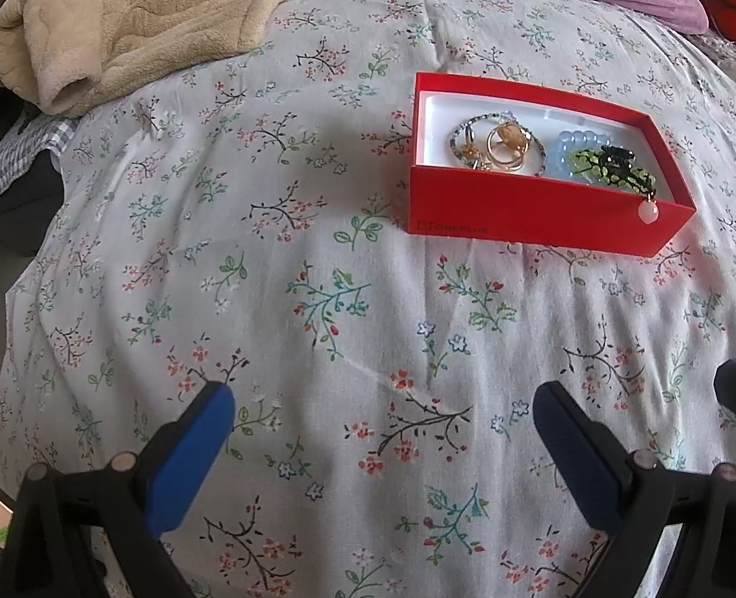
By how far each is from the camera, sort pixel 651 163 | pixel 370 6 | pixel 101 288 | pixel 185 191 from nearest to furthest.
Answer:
1. pixel 651 163
2. pixel 101 288
3. pixel 185 191
4. pixel 370 6

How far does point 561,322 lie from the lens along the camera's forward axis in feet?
0.580

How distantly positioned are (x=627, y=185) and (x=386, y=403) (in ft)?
0.597

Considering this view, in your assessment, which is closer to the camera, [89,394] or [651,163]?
[651,163]

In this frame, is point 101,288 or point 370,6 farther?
point 370,6

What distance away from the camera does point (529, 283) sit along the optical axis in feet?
0.620

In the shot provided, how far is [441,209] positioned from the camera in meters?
0.187

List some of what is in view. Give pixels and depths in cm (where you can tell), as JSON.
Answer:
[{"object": "pink bead pendant", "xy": [646, 213], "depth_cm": 14.3}, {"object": "red jewelry box", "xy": [535, 213], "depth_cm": 17.6}, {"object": "pale blue bead bracelet", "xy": [582, 143]}, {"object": "beige fleece blanket", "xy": [140, 0]}]

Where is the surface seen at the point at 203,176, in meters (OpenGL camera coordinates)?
(-0.140, 0.102, -0.266)

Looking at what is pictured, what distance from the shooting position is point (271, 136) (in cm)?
26.0

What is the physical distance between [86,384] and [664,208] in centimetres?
39.8

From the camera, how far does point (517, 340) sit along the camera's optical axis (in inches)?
6.95

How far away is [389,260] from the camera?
200 millimetres

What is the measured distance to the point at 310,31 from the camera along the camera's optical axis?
0.985 ft

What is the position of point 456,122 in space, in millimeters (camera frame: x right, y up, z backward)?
(55, 111, -200)

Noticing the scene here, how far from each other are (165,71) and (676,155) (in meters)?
0.574

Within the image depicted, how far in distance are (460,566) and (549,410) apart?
0.096m

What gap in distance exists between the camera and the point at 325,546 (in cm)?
13.7
